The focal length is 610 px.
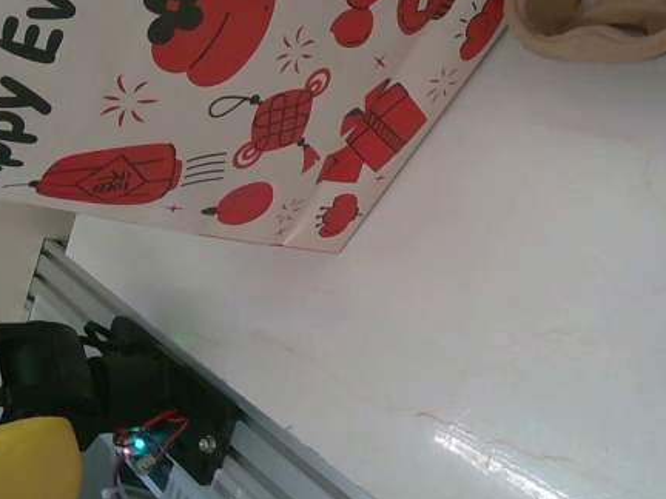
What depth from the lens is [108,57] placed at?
0.755 feet

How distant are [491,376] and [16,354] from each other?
1.069 ft

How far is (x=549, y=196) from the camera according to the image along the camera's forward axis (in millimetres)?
330

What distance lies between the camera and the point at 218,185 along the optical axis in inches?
12.39

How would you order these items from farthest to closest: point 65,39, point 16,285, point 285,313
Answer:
1. point 16,285
2. point 285,313
3. point 65,39

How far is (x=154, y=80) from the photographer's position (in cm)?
24.9

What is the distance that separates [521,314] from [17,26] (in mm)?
270

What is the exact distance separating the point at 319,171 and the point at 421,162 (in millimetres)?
76

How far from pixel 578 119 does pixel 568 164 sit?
2.5cm

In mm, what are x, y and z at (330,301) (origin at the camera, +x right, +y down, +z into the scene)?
(-1, 36, 431)

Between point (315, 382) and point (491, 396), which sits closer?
point (491, 396)

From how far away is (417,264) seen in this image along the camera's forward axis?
1.262 feet

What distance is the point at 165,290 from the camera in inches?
22.52

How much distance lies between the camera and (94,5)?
21.4 cm

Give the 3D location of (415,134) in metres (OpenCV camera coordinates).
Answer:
(0.053, -0.073, 0.381)

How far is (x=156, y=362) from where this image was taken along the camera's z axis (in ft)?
1.71

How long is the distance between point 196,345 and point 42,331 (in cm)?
12.2

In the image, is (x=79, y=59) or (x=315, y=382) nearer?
(x=79, y=59)

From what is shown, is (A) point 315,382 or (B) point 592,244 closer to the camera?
(B) point 592,244

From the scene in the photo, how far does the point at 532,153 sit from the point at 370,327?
0.502ft

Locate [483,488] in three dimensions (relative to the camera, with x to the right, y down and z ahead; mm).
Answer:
(84, 134, 335)

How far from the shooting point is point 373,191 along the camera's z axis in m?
0.40

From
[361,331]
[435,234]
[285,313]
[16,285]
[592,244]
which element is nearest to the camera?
[592,244]
